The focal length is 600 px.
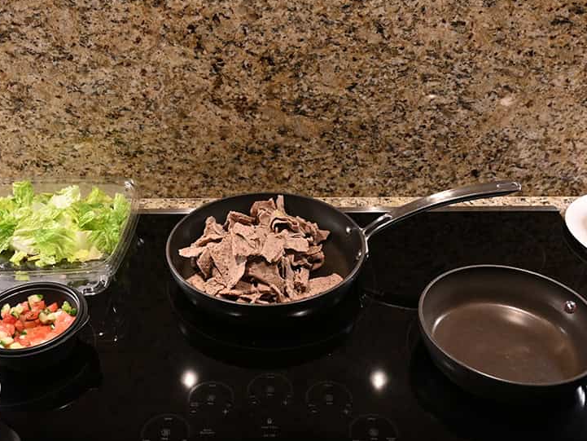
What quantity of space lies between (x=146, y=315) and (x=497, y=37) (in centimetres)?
87

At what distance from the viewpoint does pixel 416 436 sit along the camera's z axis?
2.86ft

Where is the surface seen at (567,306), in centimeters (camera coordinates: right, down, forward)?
(47, 15, 105)

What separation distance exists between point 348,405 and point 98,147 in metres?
0.80

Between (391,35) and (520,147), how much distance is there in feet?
1.27

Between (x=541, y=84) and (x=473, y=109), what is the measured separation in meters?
0.14

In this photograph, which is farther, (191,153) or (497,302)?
(191,153)

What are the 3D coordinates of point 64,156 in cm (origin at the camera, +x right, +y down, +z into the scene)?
(-52, -14, 135)

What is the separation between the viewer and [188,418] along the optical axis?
2.93 ft

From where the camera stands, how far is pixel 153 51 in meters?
1.22

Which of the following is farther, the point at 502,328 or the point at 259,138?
the point at 259,138

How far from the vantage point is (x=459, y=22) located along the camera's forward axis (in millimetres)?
1199

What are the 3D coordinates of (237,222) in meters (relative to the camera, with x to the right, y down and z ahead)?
(-0.11, 0.00, 1.21)

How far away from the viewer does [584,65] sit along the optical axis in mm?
1242

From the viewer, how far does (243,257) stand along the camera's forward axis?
1086 mm

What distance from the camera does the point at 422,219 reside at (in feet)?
4.53

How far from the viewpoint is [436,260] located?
1.26 meters

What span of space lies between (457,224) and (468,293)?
289 millimetres

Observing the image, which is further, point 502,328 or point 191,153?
point 191,153

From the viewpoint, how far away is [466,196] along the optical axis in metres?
1.18

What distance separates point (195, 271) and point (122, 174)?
368 millimetres
